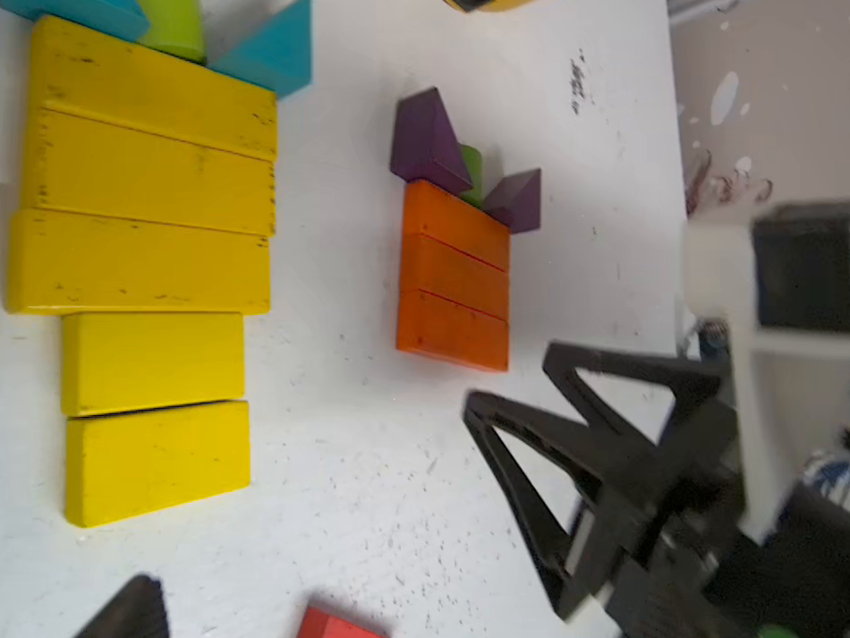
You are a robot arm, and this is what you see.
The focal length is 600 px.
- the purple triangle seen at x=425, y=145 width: 0.04m
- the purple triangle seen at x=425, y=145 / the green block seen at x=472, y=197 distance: 0.06m
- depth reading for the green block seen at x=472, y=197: 0.36m
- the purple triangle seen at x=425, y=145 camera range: 0.32m
